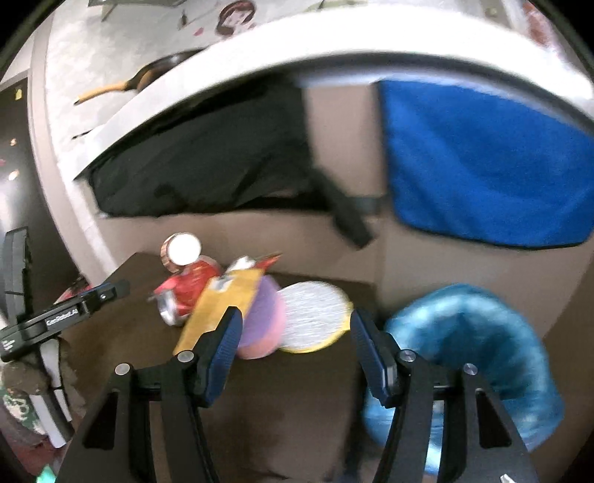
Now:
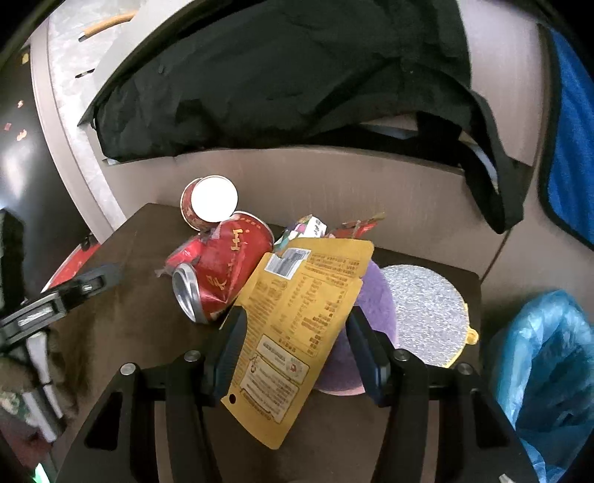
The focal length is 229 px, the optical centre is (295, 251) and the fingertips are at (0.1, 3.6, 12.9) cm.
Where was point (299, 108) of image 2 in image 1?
[227, 190]
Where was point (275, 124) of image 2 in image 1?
[216, 200]
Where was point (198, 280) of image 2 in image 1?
[173, 297]
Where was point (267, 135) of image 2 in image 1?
[213, 207]
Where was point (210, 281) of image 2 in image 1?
[180, 298]
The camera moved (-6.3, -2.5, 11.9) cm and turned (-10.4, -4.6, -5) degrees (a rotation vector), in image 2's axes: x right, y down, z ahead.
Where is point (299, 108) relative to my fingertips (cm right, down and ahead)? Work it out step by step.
Match in image 1: (227, 190)
Lens distortion: too large to triangulate
Depth by eye ≈ 16.3 cm
Right of the camera ≈ 0.3 cm
Down from the camera ≈ -11.8 cm
Offset = (right, down, depth) - fingertips = (0.3, -11.8, 16.3) - (0.1, 3.6, 12.9) = (0.2, -15.4, 3.4) cm
Between the fingers? no
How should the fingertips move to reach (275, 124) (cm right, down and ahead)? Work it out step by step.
Match in image 1: (216, 200)
Lens distortion: too large to triangulate
Depth by eye ≈ 18.3 cm
Right of the camera ≈ -1.8 cm
Down from the camera ≈ -11.4 cm
Offset = (right, down, depth) - fingertips = (-1.8, -11.4, 18.3) - (0.1, 3.6, 12.9) = (-1.9, -15.0, 5.4) cm
Between the fingers? no
